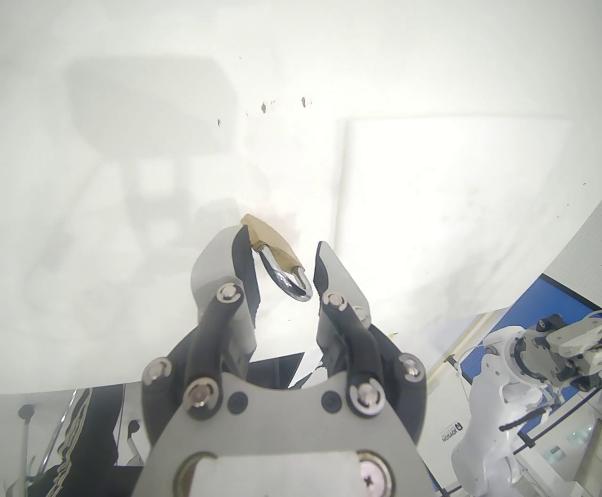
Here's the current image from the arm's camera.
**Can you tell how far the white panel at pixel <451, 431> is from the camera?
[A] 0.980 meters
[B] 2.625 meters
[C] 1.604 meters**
[B] 2.625 meters

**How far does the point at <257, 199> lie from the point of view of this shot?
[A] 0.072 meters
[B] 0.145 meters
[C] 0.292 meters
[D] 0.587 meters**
[B] 0.145 meters

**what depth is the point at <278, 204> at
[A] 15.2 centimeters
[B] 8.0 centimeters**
[A] 15.2 centimeters

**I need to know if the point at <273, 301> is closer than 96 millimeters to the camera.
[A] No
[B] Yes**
[A] No

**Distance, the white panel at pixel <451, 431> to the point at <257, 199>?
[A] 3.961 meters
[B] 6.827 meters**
[A] 3.961 meters

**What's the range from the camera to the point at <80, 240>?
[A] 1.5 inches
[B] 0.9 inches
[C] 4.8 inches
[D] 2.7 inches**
[C] 4.8 inches

